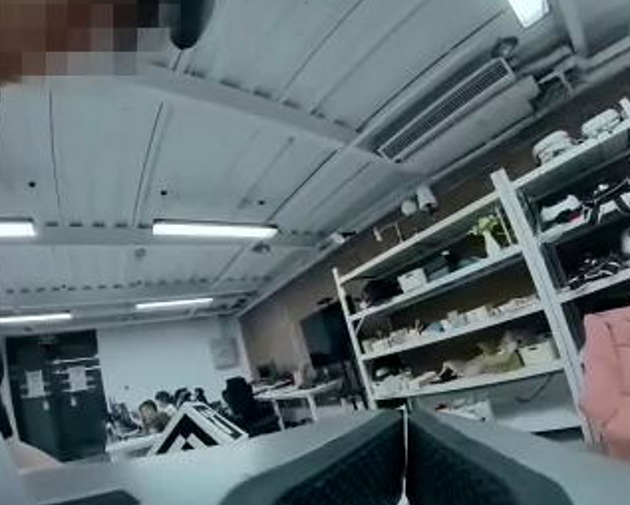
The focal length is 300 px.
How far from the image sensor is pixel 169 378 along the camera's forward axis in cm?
525.9

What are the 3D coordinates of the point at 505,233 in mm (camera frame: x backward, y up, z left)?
(-1834, 148, -1334)

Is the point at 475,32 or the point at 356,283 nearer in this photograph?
the point at 475,32

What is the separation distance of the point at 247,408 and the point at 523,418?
3.861 m

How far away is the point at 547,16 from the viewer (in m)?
1.409

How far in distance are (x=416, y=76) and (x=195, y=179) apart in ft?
6.943

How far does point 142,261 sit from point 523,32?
4927 millimetres

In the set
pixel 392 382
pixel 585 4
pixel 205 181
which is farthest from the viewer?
pixel 205 181

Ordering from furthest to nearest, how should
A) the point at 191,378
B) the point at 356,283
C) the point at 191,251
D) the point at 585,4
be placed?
1. the point at 191,378
2. the point at 191,251
3. the point at 356,283
4. the point at 585,4

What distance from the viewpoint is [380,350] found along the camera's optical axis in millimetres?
2828

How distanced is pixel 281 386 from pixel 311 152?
3910 mm

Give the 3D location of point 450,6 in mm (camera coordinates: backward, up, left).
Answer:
(-1473, 1584, -739)

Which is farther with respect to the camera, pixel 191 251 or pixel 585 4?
pixel 191 251

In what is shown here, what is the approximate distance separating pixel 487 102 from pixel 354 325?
2510mm

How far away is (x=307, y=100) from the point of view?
2188 mm

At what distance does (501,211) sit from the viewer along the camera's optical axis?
188.3 centimetres

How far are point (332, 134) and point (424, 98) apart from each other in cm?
80.5

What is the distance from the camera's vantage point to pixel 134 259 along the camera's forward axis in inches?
158.78

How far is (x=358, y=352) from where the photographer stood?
301.0cm

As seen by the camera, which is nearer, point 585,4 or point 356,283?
point 585,4

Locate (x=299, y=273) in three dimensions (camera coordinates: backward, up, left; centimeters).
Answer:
(-506.4, -34.1, 26.8)

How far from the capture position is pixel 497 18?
4.939 ft

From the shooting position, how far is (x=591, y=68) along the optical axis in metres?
1.431
